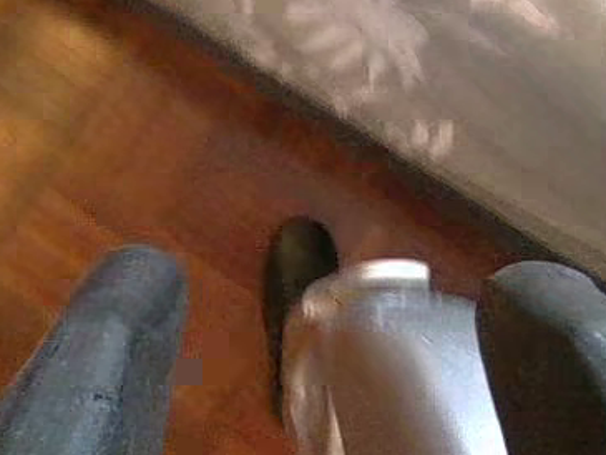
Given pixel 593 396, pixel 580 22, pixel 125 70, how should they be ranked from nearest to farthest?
pixel 593 396 → pixel 580 22 → pixel 125 70

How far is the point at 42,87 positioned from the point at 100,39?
0.240 ft

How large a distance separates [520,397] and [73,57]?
63.2 cm

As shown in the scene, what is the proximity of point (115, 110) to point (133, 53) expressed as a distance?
0.186 feet

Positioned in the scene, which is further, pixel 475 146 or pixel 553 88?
pixel 475 146

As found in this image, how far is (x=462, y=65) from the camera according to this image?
0.309 m

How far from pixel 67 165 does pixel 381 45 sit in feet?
1.351

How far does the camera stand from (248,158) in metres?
0.649

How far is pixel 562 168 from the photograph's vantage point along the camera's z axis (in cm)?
33.7

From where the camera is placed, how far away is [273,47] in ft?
1.248

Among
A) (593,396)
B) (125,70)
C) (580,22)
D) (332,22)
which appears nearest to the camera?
(593,396)

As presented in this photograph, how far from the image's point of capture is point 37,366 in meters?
0.066

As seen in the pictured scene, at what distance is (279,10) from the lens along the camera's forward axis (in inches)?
13.68

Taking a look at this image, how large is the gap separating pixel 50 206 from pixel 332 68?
0.385m

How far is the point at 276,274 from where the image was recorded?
2.067 ft

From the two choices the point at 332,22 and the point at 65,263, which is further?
the point at 65,263

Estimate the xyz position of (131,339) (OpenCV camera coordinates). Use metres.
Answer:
(-0.019, 0.012, 0.071)

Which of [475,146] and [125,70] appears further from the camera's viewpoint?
[125,70]

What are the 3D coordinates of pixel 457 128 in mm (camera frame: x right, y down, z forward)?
(82, -53, 361)

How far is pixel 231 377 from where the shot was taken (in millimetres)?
661

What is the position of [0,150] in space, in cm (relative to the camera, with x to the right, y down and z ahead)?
(-29.5, -7.5, 64.0)

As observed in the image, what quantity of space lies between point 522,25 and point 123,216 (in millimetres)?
466

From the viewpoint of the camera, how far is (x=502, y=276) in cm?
9.8
